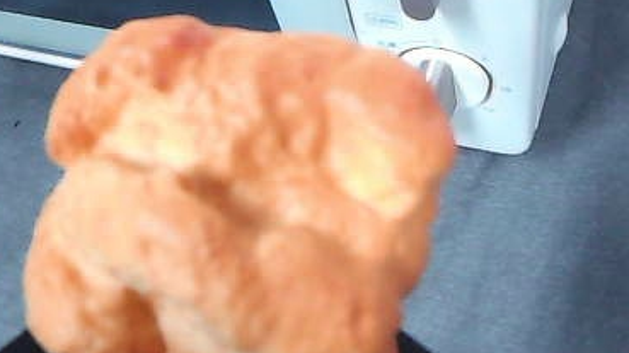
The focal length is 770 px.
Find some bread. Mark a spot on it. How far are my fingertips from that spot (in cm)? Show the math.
Where the fingertips would meet: at (214, 322), depth ≈ 12.3 cm
Bread: at (229, 244), depth ≈ 8.0 cm
Forward = object depth − fingertip depth = 8.0 − 12.3 = -4.3 cm
Right of the fingertips ≈ 0.1 cm
Down from the fingertips ≈ -1.8 cm
Total distance = √(forward² + right² + down²) = √((-4.3)² + 0.1² + (-1.8)²) = 4.7 cm
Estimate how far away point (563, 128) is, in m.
0.352
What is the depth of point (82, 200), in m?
0.085
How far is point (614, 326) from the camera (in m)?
0.304
